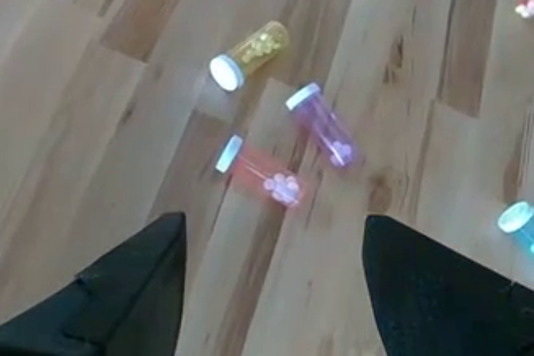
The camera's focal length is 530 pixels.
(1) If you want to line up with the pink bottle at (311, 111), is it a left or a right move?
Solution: right
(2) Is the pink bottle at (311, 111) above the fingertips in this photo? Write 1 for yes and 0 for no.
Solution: 1
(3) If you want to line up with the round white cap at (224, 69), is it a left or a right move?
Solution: left
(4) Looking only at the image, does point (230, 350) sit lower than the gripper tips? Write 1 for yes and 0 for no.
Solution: 1
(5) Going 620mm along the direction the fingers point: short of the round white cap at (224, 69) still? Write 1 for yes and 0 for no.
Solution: 0
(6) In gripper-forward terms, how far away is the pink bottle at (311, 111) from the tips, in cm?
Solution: 27.6cm
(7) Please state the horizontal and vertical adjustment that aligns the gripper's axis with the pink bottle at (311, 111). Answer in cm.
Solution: 4.3cm to the right; 5.2cm down
